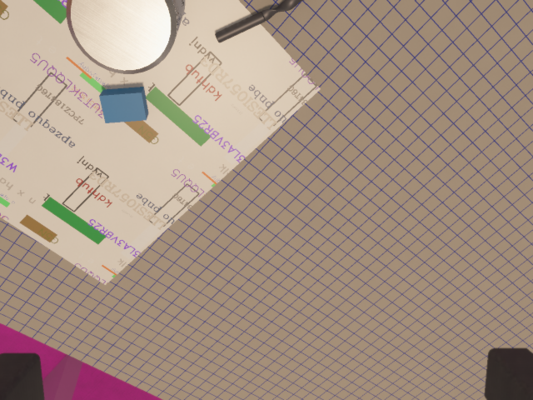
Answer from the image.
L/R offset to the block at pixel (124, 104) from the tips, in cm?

12.8 centimetres to the left or so.

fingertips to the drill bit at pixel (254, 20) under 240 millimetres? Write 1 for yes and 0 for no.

0

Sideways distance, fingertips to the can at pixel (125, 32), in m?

Should be 0.094 metres to the left.

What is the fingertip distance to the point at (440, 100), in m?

0.449 metres from the fingertips.

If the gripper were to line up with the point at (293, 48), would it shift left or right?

Right for the point at (293, 48).

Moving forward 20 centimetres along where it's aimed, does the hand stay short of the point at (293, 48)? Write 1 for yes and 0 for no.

1

